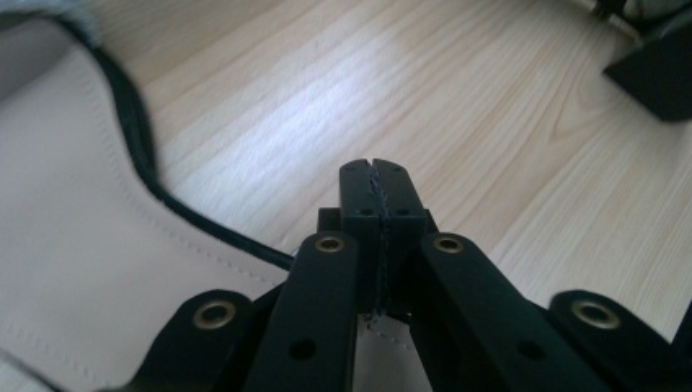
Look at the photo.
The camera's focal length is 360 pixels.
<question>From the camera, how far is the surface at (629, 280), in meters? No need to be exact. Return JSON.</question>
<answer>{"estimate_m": 0.17}</answer>
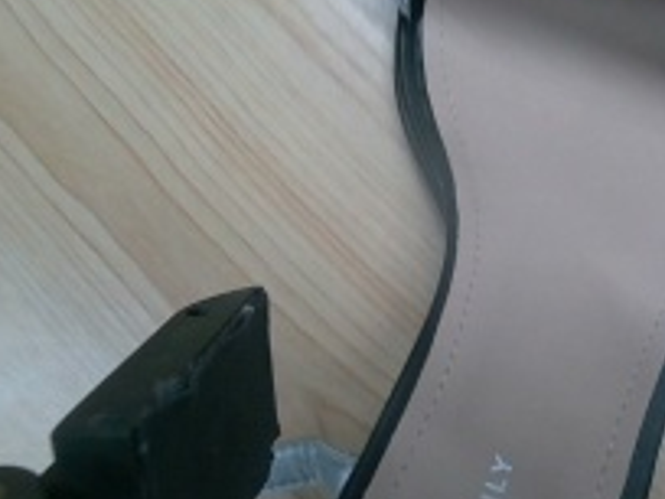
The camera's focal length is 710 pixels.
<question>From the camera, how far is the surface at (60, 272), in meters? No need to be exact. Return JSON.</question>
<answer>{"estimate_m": 0.19}</answer>
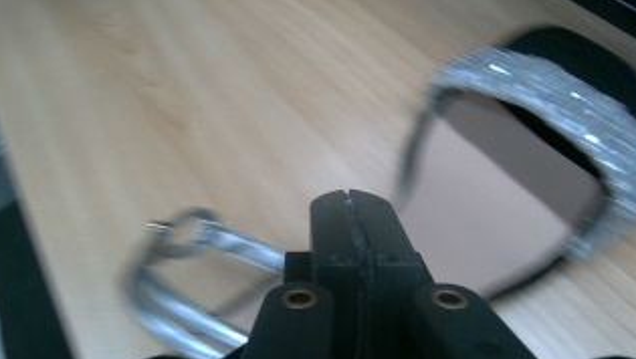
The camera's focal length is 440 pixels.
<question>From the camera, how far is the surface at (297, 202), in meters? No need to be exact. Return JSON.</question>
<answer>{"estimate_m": 0.21}</answer>
